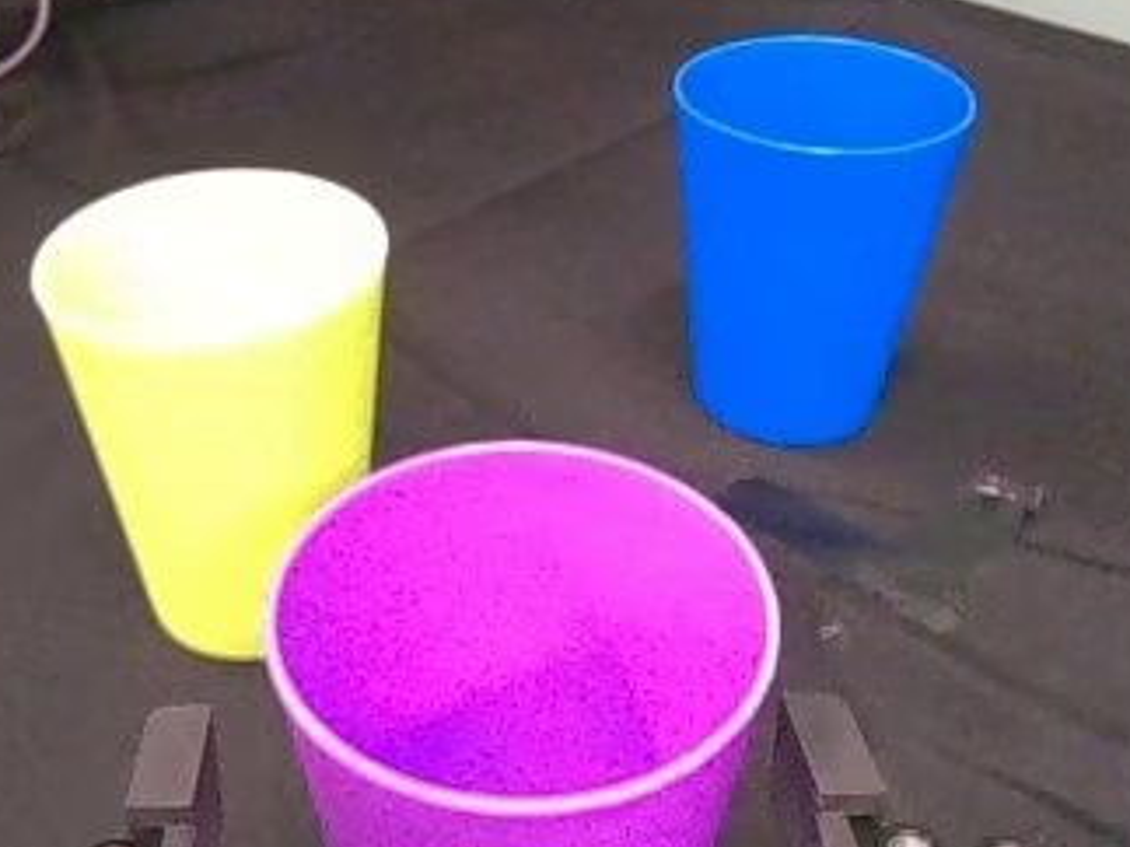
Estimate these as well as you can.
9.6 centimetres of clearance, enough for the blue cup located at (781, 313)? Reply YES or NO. YES.
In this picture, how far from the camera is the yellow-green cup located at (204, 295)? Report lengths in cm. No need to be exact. 28 centimetres.
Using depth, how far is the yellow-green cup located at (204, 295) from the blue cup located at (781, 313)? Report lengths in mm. 125 millimetres.
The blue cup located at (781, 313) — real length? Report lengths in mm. 96 millimetres.
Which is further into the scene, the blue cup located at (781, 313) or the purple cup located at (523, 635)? The blue cup.
